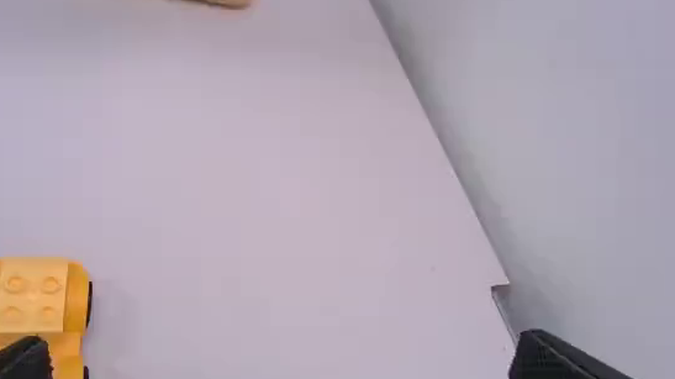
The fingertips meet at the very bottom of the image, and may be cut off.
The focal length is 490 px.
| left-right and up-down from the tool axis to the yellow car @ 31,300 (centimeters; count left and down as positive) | 12.5, 8.4 |
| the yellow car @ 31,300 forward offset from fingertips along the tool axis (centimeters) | 11.9 |
